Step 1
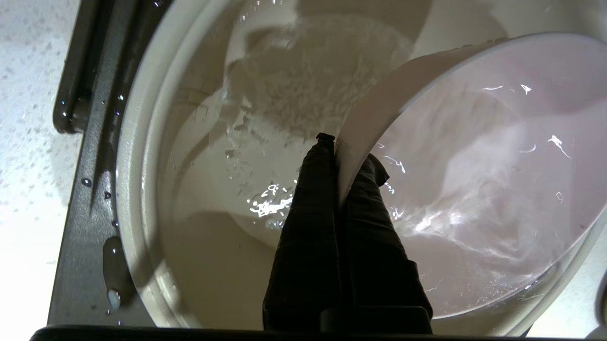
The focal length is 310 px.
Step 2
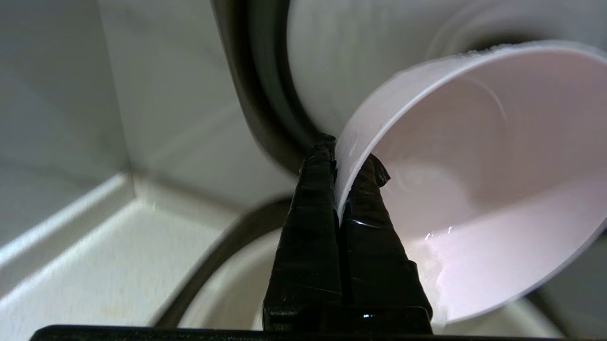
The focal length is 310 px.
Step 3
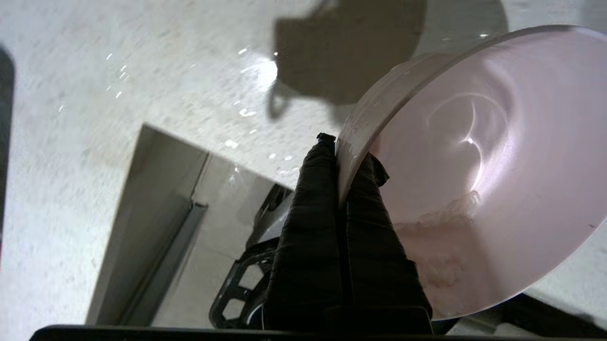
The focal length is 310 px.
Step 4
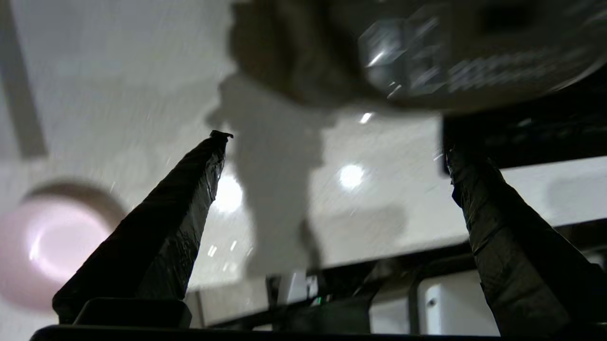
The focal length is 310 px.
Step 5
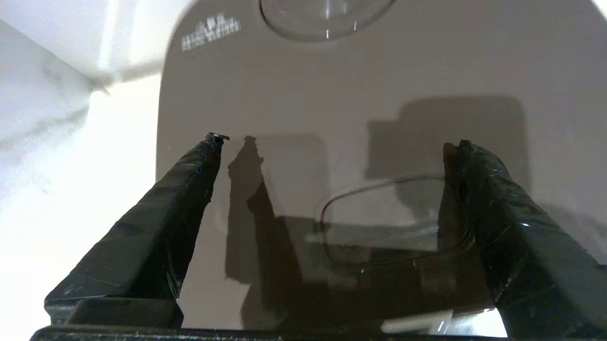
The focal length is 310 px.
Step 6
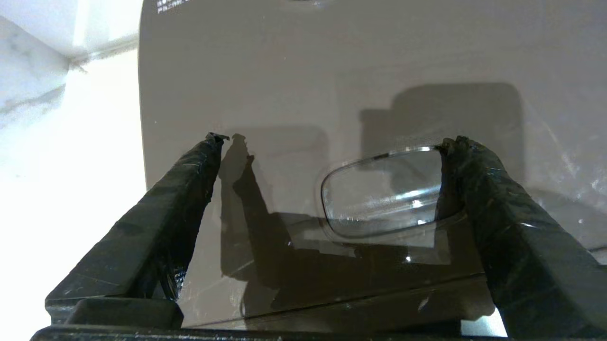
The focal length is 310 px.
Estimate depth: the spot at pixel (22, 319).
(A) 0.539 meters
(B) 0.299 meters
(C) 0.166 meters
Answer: B
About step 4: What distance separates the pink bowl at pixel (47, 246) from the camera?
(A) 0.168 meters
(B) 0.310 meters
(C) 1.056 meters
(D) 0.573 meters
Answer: B
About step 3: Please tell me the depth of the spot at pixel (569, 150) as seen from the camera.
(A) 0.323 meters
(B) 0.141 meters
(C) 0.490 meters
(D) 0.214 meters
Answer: B
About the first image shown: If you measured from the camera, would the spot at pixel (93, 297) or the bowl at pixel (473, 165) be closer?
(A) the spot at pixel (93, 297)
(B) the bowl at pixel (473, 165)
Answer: B
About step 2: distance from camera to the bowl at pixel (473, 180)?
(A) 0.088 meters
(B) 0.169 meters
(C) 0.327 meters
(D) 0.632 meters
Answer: B
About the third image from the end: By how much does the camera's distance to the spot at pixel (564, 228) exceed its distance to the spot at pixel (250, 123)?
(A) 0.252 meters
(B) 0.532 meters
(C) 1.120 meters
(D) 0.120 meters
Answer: D
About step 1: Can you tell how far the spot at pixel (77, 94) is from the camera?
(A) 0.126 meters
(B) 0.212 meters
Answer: B
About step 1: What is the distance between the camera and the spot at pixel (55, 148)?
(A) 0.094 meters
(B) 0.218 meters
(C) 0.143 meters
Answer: B
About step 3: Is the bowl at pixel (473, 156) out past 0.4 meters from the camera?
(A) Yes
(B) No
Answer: B
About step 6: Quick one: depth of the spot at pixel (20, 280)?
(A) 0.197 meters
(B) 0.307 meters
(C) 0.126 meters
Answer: B
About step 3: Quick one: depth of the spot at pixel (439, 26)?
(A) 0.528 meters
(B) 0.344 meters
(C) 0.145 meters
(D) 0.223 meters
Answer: D
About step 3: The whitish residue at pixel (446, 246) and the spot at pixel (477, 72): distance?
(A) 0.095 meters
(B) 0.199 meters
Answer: A
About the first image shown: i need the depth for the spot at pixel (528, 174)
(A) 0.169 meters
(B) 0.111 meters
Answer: A
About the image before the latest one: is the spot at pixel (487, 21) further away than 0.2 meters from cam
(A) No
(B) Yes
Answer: A
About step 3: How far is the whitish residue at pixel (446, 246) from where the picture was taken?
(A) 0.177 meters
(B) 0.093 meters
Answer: A
